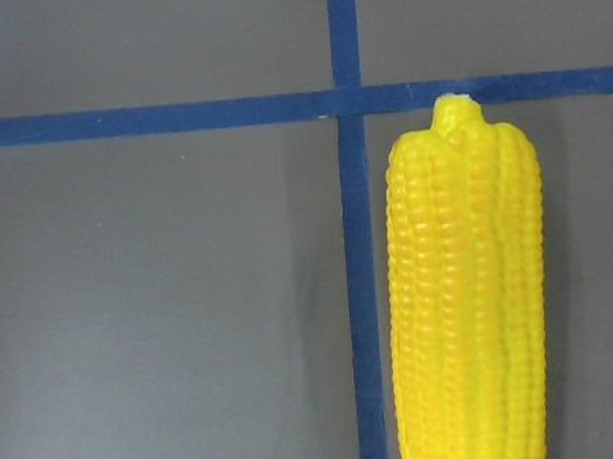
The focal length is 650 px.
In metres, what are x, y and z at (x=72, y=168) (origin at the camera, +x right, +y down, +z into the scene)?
(-0.084, -0.022, 0.242)

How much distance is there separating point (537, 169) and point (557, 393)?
86 millimetres

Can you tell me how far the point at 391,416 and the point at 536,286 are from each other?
7.4cm

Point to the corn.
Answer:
[464,332]

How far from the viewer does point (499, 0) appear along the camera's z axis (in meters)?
0.23

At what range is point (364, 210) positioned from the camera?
9.18 inches

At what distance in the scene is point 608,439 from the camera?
8.88 inches

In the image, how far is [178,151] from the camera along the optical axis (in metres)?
0.24

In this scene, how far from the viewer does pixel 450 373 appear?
0.619 ft

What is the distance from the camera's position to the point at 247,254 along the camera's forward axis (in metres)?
0.24

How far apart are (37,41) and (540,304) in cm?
19.6

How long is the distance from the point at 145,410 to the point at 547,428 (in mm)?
145

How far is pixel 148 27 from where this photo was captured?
0.24 meters

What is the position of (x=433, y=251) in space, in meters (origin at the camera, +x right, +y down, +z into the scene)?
(0.037, 0.006, 0.187)

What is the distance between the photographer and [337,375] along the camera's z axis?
23.4 cm
